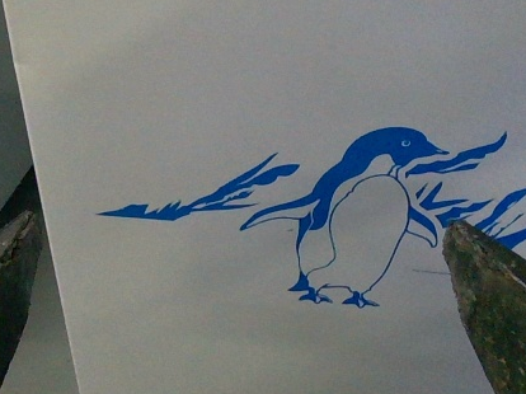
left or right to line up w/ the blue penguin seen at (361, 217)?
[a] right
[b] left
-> a
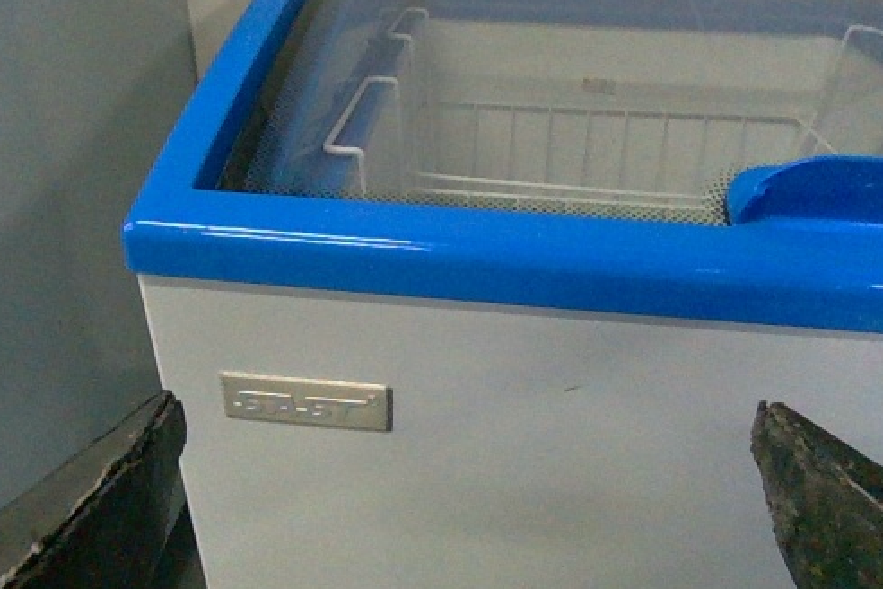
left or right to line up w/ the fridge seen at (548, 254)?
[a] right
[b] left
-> a
